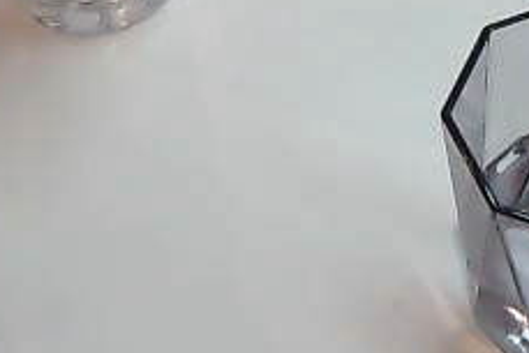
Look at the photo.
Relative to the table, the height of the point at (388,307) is 0cm.
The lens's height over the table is 31cm.
